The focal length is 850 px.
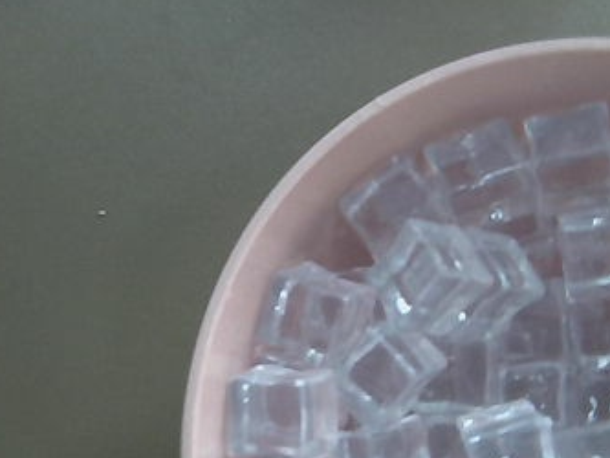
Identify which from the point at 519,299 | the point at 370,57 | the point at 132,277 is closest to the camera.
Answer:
the point at 519,299

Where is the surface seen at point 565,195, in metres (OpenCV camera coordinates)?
(0.072, -0.009, 0.239)

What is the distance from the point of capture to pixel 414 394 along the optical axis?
0.233m

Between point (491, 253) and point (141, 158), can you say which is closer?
point (491, 253)

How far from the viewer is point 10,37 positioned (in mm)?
333

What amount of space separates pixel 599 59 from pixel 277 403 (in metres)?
0.121

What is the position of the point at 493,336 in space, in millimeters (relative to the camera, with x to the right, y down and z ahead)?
(54, 31, 242)

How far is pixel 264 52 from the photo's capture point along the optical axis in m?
0.331

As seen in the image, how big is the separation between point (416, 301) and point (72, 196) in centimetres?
14.8

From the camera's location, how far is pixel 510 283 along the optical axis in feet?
0.779

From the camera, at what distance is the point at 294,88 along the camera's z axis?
1.072 ft

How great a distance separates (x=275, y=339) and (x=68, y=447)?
0.101 meters

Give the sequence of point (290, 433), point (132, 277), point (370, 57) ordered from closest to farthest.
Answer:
1. point (290, 433)
2. point (132, 277)
3. point (370, 57)

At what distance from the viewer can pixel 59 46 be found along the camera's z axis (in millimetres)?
332

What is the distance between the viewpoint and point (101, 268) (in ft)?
1.003

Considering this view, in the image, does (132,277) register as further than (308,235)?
Yes

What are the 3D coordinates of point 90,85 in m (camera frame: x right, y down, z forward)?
(-0.082, -0.055, 0.327)

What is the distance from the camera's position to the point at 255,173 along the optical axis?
31.7 centimetres

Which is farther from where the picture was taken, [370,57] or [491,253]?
[370,57]

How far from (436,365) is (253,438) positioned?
55mm

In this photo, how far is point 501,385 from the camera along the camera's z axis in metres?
0.241

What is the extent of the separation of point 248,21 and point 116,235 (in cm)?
9.9

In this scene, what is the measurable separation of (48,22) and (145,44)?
4.0 centimetres
